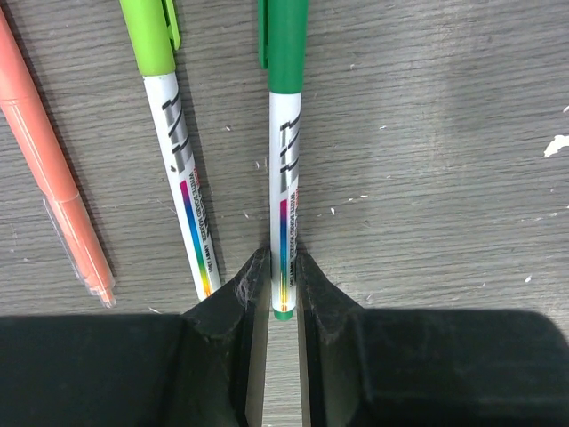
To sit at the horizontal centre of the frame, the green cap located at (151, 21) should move right.
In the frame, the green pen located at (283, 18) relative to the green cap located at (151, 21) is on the right.
